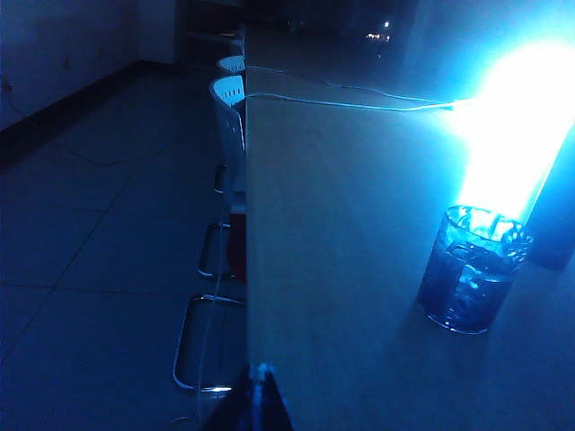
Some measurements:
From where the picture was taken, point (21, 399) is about 1.12m away.
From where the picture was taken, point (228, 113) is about 0.84m away.
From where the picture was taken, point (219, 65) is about 1.45m away.
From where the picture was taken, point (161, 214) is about 2.14m away.
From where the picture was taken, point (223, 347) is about 1.40m away.
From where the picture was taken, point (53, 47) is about 3.07m away.
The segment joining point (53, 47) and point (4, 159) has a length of 1.13m.
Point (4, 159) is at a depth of 2.44m.
